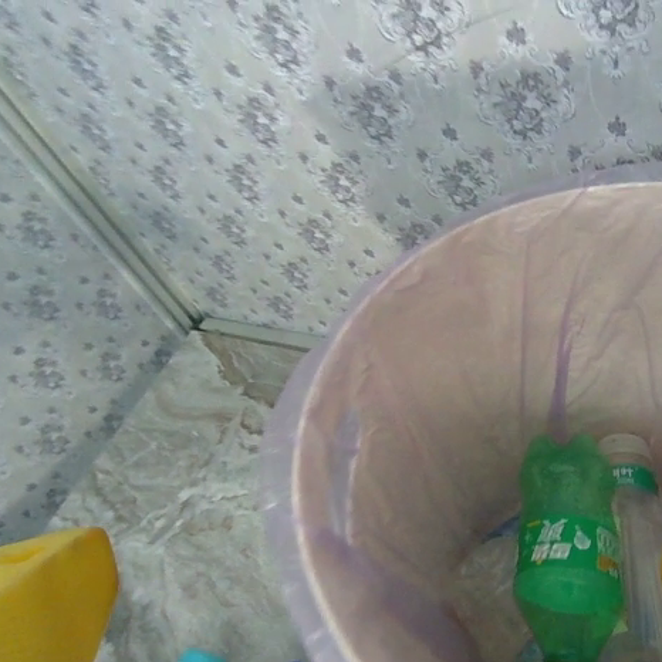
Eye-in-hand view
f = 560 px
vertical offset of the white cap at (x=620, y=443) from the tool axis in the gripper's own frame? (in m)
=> down: 0.174
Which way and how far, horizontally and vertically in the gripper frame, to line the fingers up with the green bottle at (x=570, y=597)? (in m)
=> right: 0.101, then down: 0.181
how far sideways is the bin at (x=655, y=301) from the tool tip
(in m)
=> right: 0.159
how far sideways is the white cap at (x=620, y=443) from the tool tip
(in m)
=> right: 0.177
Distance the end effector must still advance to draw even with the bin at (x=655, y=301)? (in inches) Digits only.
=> 9.1
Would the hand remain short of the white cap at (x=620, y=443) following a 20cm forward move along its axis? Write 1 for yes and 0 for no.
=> 1
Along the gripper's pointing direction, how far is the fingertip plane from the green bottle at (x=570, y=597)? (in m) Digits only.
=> 0.141
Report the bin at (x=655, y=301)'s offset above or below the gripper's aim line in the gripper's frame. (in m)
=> down: 0.045
